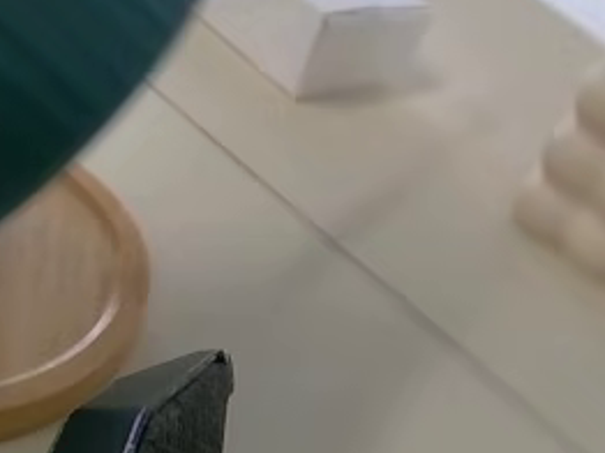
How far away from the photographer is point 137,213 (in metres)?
0.330

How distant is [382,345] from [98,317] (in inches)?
4.18

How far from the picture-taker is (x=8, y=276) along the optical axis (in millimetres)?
271

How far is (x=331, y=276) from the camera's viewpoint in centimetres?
35.0

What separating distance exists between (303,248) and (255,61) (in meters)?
0.118

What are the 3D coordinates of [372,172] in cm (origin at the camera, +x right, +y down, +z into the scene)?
(3.3, -2.4, 42.6)

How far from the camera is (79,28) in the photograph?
0.168 meters

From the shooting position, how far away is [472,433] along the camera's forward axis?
0.304 m

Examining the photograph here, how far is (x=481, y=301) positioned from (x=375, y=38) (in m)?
0.147

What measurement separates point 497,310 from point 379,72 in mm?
154

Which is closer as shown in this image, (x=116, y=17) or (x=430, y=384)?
(x=116, y=17)

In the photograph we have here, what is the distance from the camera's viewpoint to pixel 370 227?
1.276 ft

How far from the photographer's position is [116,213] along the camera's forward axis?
30.2 centimetres

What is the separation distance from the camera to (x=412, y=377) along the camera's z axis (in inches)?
12.53

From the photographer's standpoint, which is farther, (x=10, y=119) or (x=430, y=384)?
(x=430, y=384)

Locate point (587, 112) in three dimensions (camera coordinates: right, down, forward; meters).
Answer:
(0.119, -0.048, 0.377)

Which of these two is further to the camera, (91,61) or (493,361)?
(493,361)

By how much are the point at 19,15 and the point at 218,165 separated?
0.217m

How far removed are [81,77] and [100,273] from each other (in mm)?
122

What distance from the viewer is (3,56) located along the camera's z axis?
0.161 meters

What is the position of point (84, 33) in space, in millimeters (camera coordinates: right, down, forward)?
(-38, -33, 169)
